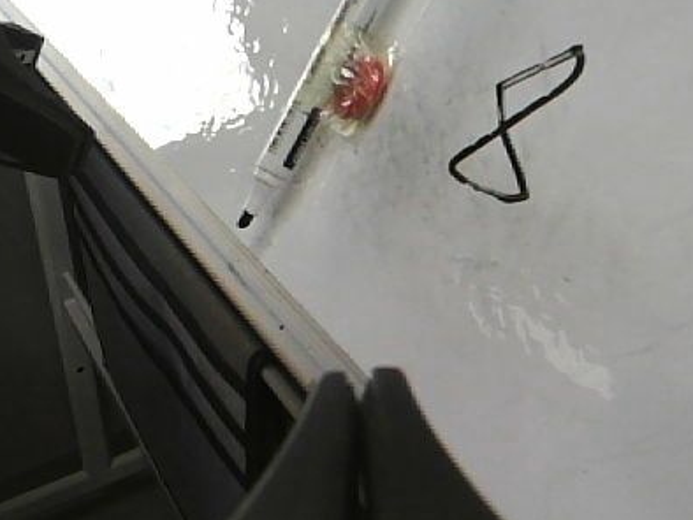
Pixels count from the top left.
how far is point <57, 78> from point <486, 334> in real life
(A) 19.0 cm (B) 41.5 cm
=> B
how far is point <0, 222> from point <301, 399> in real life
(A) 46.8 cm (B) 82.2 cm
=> B
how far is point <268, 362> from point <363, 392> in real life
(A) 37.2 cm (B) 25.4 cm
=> B
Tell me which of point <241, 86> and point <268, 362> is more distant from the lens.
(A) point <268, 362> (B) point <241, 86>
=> B
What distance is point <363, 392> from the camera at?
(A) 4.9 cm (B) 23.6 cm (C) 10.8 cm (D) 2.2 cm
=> C
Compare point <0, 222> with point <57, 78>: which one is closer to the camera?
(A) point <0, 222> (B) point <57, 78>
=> B
